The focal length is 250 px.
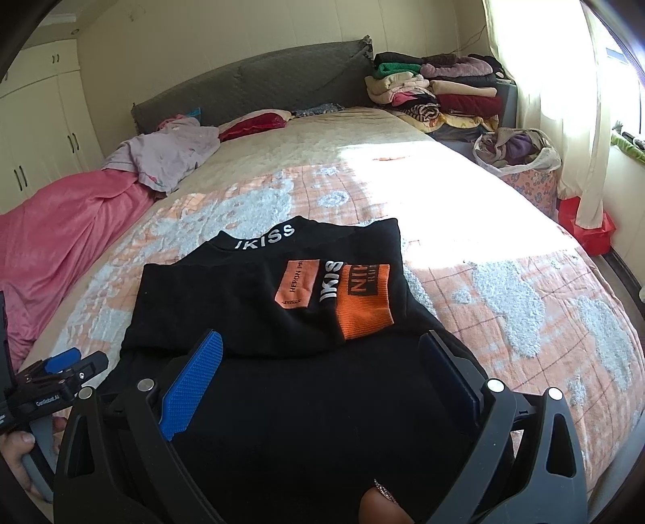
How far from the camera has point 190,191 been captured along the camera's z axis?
0.695 meters

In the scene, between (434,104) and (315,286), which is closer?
(315,286)

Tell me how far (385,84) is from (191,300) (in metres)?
1.639

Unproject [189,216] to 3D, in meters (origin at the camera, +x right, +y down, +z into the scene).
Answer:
(-0.310, -0.113, 0.518)

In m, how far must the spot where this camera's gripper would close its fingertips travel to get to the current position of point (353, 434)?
0.084

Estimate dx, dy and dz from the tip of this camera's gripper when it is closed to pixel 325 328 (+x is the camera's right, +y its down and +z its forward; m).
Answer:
(0.004, 0.022, 0.091)

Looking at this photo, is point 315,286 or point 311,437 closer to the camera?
point 311,437

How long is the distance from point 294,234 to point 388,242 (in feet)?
0.450

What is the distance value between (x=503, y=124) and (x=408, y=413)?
6.001 ft

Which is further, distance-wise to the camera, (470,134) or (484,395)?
(470,134)

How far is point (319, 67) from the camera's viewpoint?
1.452m

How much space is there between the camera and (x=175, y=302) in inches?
10.47

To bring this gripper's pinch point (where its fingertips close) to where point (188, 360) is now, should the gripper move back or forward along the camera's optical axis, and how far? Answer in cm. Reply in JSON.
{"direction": "back", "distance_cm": 4.5}

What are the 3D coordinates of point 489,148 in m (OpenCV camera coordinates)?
(0.960, -0.660, 1.050)

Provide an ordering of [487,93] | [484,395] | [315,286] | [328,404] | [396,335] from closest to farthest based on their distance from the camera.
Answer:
[484,395] < [328,404] < [396,335] < [315,286] < [487,93]

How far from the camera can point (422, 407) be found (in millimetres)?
147

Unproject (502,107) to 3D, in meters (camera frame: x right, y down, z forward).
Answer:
(1.201, -1.040, 1.048)

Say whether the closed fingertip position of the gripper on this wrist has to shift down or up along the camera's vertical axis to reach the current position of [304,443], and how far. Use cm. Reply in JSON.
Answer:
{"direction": "down", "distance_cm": 8.8}

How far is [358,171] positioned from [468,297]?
0.418 meters

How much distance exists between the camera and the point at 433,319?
20.3 centimetres

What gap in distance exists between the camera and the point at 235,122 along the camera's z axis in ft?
4.606

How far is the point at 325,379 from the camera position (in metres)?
0.188

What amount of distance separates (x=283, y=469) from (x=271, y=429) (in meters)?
0.033

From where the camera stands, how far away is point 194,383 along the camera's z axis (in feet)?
0.265

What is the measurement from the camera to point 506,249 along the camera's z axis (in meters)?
0.270

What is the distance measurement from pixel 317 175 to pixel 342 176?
6.6 centimetres

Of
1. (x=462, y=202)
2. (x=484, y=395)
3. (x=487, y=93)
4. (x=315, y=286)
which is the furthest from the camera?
(x=487, y=93)
